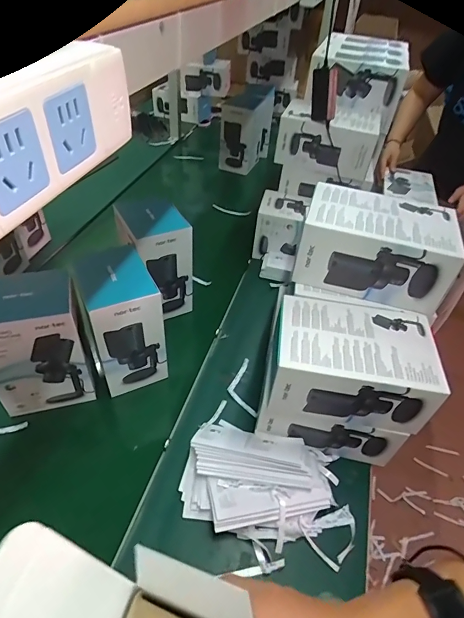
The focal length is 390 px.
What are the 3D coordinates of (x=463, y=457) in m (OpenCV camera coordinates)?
(0.906, 0.583, 1.509)

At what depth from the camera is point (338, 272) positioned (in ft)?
2.025

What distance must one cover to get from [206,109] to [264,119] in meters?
0.417

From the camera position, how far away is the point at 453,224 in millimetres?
602

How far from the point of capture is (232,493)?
59.0 cm

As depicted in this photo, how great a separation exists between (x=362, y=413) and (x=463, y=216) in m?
0.943

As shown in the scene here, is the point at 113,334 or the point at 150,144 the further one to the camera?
the point at 150,144

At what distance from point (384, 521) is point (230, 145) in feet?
4.630

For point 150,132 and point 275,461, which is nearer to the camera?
point 275,461

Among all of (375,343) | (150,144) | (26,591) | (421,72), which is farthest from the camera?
(150,144)

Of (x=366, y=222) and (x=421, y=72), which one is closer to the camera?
(x=366, y=222)

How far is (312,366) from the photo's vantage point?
0.529m

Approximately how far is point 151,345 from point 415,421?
1.454ft

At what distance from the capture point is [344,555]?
22.44 inches

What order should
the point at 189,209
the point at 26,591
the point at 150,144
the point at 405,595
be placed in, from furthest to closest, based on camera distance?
the point at 189,209
the point at 150,144
the point at 405,595
the point at 26,591

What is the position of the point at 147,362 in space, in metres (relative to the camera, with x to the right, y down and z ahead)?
(-0.160, 0.100, 0.728)

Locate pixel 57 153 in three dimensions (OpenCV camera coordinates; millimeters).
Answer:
(-82, -73, 182)

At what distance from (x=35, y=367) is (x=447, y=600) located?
604 millimetres

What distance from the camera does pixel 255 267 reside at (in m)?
1.046

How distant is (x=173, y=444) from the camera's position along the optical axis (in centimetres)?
67.9

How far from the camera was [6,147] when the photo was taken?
15.3 centimetres

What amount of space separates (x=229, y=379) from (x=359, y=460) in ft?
0.916

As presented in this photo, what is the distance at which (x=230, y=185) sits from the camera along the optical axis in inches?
56.05
